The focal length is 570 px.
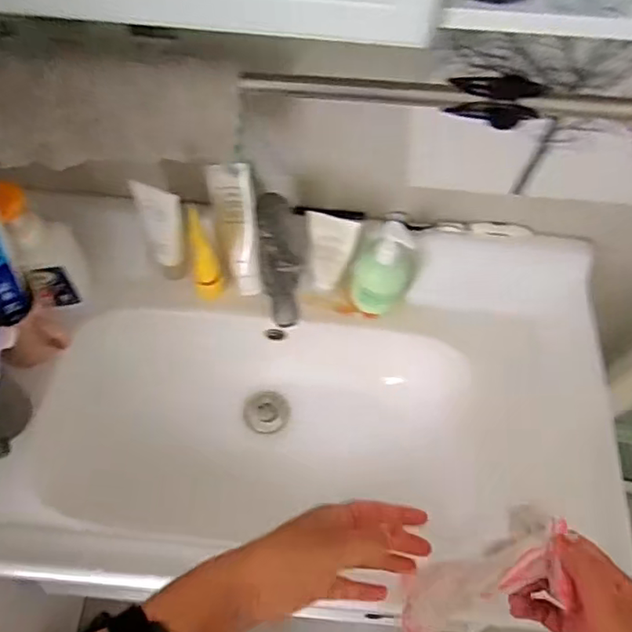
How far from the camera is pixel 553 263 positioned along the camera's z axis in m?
0.750

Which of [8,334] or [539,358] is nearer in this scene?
[8,334]

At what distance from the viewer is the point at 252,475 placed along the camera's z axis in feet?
2.742

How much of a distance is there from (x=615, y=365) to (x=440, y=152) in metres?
0.449

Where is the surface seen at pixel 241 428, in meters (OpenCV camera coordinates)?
(-0.109, 0.164, 0.829)

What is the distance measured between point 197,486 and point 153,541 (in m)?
0.093

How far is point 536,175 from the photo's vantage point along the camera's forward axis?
681 millimetres

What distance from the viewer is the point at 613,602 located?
1.164 feet

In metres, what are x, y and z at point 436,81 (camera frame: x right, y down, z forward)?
(0.103, -0.201, 0.499)

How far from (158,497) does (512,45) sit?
2.278 ft

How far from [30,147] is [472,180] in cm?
48.2

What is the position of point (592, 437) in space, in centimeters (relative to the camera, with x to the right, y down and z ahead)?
(31.7, 13.9, 66.7)

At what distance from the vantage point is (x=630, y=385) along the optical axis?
2.874 feet

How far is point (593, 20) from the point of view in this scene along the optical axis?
0.424 m

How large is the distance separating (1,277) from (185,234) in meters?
0.206

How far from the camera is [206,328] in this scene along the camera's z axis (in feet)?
2.587

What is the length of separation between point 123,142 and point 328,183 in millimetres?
273

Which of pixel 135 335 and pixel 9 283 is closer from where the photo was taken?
pixel 9 283

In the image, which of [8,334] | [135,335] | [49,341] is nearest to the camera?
[8,334]

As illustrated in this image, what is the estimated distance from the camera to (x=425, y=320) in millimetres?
752

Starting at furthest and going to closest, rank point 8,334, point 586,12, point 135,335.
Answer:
1. point 135,335
2. point 8,334
3. point 586,12

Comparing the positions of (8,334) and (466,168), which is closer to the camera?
(8,334)

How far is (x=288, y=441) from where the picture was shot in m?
0.830
